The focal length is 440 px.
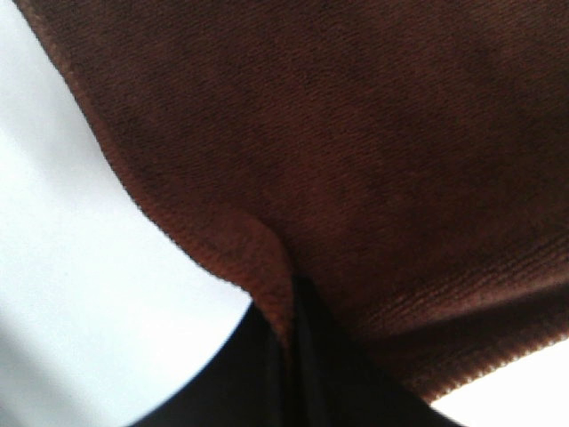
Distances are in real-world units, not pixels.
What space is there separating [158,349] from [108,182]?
0.266 ft

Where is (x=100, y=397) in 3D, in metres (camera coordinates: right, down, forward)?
(-0.085, 0.094, 0.205)

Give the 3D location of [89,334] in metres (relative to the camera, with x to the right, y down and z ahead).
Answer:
(-0.084, 0.061, 0.191)

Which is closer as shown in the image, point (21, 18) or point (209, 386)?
point (209, 386)

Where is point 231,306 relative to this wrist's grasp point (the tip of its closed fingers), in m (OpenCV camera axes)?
(-0.023, 0.018, 0.073)

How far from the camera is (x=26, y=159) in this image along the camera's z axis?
0.160 meters

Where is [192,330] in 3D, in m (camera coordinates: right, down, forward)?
(-0.040, 0.061, 0.196)

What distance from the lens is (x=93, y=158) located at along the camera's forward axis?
0.531 feet

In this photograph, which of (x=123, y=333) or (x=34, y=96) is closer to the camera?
(x=34, y=96)

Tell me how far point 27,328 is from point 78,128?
9.2 centimetres

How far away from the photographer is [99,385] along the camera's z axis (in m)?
0.202

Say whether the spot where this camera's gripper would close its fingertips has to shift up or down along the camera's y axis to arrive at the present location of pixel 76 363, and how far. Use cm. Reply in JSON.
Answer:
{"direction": "down", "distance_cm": 4.3}

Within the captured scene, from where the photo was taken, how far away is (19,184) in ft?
0.534

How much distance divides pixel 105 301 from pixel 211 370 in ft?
0.421

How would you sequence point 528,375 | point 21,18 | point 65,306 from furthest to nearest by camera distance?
1. point 528,375
2. point 65,306
3. point 21,18

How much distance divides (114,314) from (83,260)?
28 mm

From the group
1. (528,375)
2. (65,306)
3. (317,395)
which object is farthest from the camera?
(528,375)

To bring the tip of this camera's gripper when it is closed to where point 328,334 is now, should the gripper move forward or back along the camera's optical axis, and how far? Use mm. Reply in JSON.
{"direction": "back", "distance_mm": 34}

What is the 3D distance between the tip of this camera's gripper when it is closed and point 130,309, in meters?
0.096

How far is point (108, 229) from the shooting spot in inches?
6.83

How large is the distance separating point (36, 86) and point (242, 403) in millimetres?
134

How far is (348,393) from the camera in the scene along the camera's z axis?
0.220 ft

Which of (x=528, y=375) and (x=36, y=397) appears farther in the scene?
(x=528, y=375)

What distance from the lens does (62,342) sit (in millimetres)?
191

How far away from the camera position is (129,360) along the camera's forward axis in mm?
199

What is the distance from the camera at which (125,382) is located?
20.3 cm
